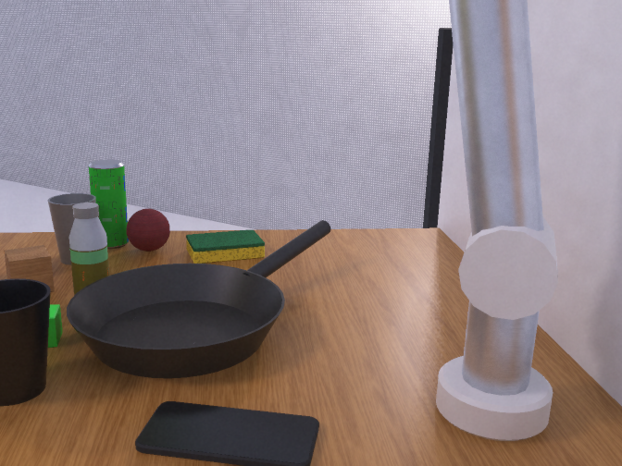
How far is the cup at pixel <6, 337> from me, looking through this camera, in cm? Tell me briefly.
The camera is 58.7cm from the cup at pixel <6, 337>.
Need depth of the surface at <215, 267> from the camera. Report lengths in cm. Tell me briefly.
The depth is 85.7cm.
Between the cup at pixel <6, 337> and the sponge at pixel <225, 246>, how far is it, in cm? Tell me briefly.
Estimated: 43.8cm.
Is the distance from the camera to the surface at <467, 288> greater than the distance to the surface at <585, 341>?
No.
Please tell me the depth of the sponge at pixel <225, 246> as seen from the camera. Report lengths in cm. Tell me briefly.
I'd say 99.4cm.
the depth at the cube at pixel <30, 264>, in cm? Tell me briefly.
84.9cm.
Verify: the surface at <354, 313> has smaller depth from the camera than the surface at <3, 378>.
No.
